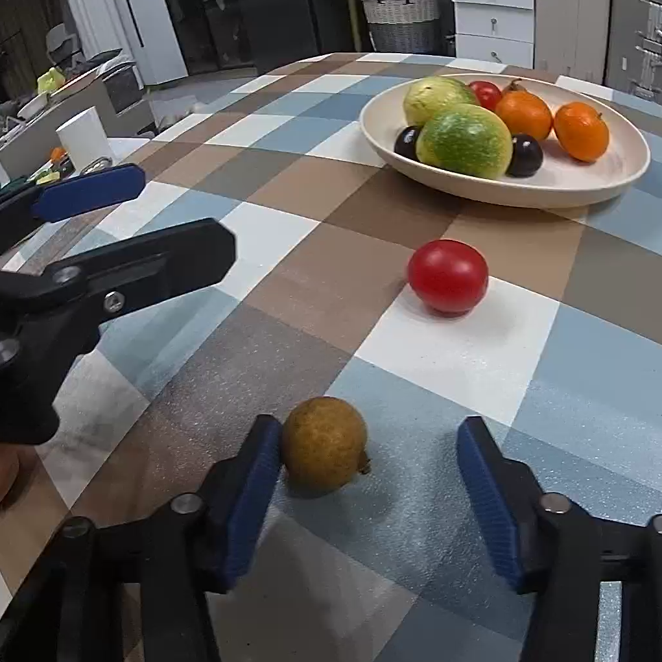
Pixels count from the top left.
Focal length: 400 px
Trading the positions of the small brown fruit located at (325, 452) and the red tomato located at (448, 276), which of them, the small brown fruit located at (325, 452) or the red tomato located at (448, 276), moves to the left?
The red tomato.
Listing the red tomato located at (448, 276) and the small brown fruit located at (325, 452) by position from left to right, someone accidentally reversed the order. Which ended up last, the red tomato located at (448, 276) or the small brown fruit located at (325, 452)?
The small brown fruit.
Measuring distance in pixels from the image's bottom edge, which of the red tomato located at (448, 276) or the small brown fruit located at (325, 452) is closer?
The small brown fruit.
